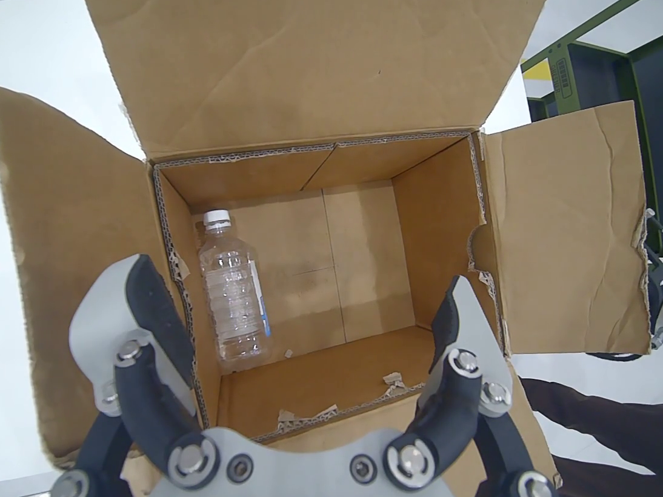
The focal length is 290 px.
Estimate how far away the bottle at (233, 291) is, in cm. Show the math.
Real size ≈ 18.3 cm
Edge pixels: (218, 210), (249, 368)
Size in pixels = sqrt((249 - 218)^2 + (368 - 210)^2) = 161 px
Distance = focal length * real size / size in pixels = 290 * 18.3 / 161 = 33.0 cm
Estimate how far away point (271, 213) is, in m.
0.387
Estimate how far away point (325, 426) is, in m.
0.240
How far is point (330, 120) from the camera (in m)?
0.226
